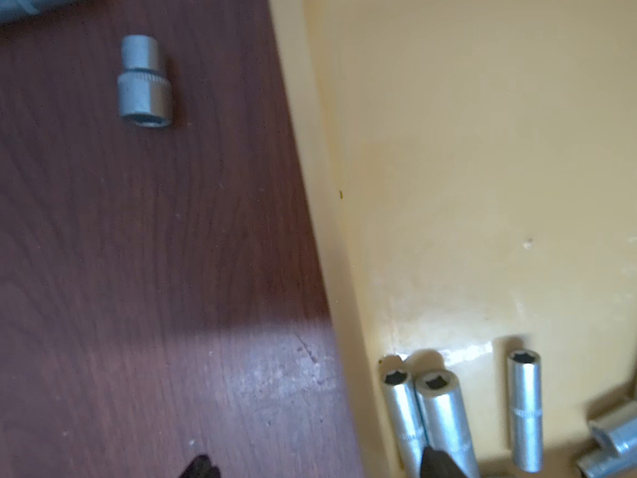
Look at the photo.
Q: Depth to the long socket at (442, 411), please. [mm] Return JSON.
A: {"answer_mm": 133}
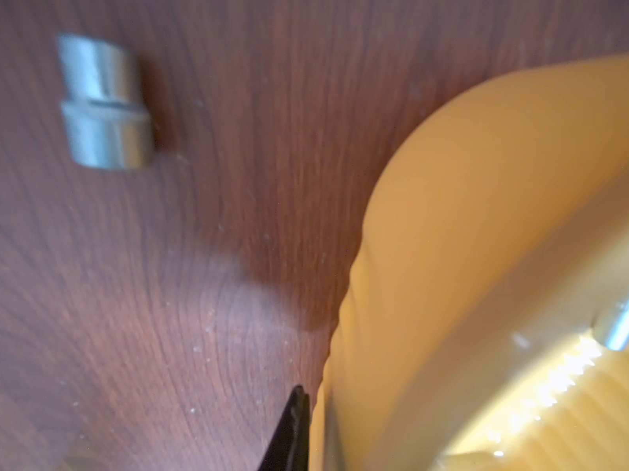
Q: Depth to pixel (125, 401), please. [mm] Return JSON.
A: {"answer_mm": 125}
